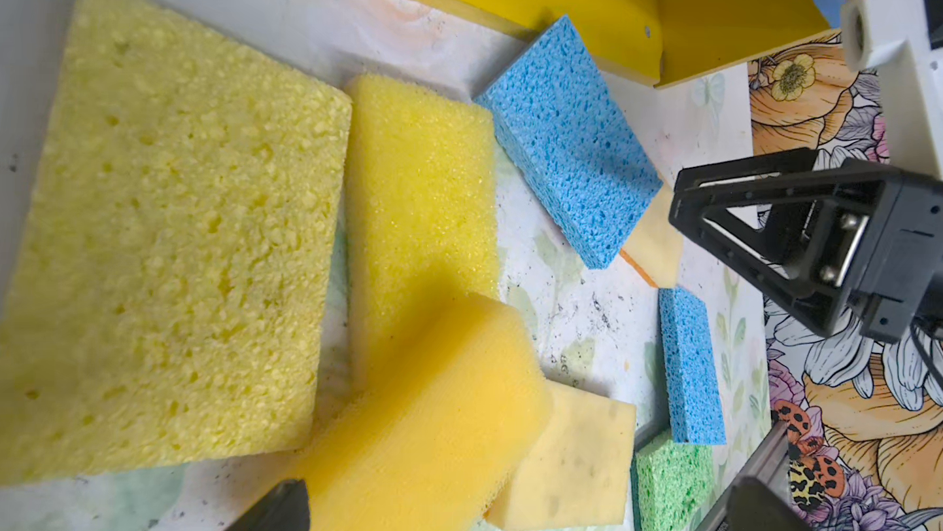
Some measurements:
Prompt: When you look at this photo, can you tell me which of the two, the blue sponge near (565, 134) or the green sponge near (669, 467), is positioned farther away from the camera that took it?
A) the blue sponge B) the green sponge
Response: B

Prompt: Can you estimate how long the blue sponge near (565, 134) is?
A) 0.12 metres B) 0.08 metres
Response: A

